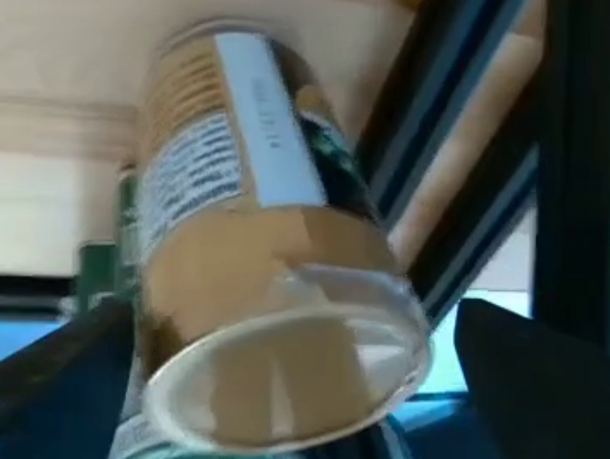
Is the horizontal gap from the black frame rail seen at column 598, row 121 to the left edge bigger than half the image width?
yes
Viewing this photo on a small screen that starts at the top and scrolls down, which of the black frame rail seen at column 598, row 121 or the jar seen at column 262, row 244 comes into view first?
the black frame rail
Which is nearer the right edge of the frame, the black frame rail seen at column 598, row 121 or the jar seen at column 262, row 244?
the black frame rail
